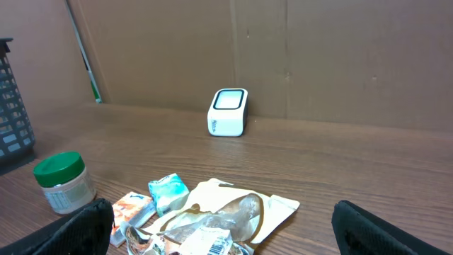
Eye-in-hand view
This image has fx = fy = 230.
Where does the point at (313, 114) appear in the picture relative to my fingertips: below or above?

In the picture, the point at (313, 114) is above the fingertips.

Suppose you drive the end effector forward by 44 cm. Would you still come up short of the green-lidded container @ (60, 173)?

no

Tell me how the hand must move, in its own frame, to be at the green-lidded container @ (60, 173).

It's 25.1 cm to the left, 13.8 cm down and 21.2 cm forward.

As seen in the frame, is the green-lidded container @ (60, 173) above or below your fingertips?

The green-lidded container @ (60, 173) appears above the fingertips in the frame.

